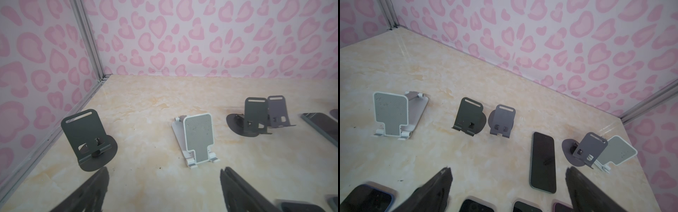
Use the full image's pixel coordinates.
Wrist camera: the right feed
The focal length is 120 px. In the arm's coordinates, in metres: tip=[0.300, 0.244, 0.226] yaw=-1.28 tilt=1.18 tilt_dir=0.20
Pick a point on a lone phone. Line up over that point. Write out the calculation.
Lone phone: pixel (543, 161)
Spot straight below the gripper: (484, 199)
Gap right in the picture ≈ 0.154 m
Gap up in the picture ≈ 0.081 m
Picture right, in the arm's axes = (cos(yaw), sin(yaw)) = (cos(-1.28), sin(-1.28)) = (0.287, -0.958)
Picture up, in the arm's axes = (-sin(yaw), cos(yaw)) = (0.958, 0.287)
Move = gap right · picture right + gap up · picture up = 0.154 · (0.287, -0.958) + 0.081 · (0.958, 0.287) = (0.122, -0.124) m
Target = tip + move = (0.300, 0.244) + (0.122, -0.124) = (0.422, 0.120) m
Length of the move = √(0.122² + (-0.124)²) = 0.174 m
Lined up to begin with (within 0.02 m)? 0.174 ≥ 0.02, so no
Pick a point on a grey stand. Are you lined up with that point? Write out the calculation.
Grey stand: pixel (502, 119)
Spot straight below the gripper: (484, 199)
Gap right in the picture ≈ 0.025 m
Gap up in the picture ≈ 0.168 m
Picture right, in the arm's axes = (cos(yaw), sin(yaw)) = (cos(-1.28), sin(-1.28)) = (0.287, -0.958)
Picture up, in the arm's axes = (-sin(yaw), cos(yaw)) = (0.958, 0.287)
Move = gap right · picture right + gap up · picture up = 0.025 · (0.287, -0.958) + 0.168 · (0.958, 0.287) = (0.168, 0.024) m
Target = tip + move = (0.300, 0.244) + (0.168, 0.024) = (0.468, 0.268) m
Length of the move = √(0.168² + 0.024²) = 0.170 m
Lined up (within 0.02 m)? 0.170 ≥ 0.02, so no
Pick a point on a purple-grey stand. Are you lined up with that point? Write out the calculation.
Purple-grey stand: pixel (590, 146)
Spot straight below the gripper: (484, 199)
Gap right in the picture ≈ 0.269 m
Gap up in the picture ≈ 0.105 m
Picture right, in the arm's axes = (cos(yaw), sin(yaw)) = (cos(-1.28), sin(-1.28)) = (0.287, -0.958)
Picture up, in the arm's axes = (-sin(yaw), cos(yaw)) = (0.958, 0.287)
Move = gap right · picture right + gap up · picture up = 0.269 · (0.287, -0.958) + 0.105 · (0.958, 0.287) = (0.178, -0.228) m
Target = tip + move = (0.300, 0.244) + (0.178, -0.228) = (0.478, 0.016) m
Length of the move = √(0.178² + (-0.228)²) = 0.289 m
Lined up (within 0.02 m)? 0.289 ≥ 0.02, so no
